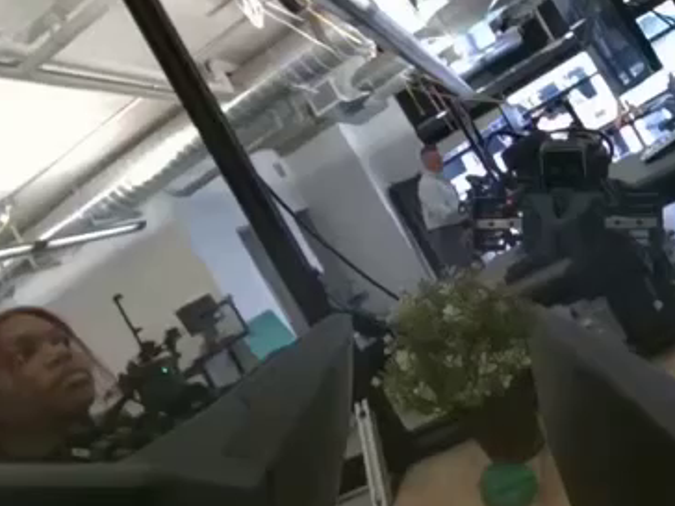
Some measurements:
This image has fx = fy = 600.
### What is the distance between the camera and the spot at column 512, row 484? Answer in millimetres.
550 millimetres

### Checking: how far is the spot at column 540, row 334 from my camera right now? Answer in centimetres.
10.1 centimetres

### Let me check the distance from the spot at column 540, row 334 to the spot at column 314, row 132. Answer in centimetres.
532.8 centimetres

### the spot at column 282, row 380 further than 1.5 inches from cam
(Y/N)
Y

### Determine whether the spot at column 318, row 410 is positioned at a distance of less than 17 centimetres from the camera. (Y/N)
Y

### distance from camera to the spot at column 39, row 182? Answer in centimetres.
473.7 centimetres

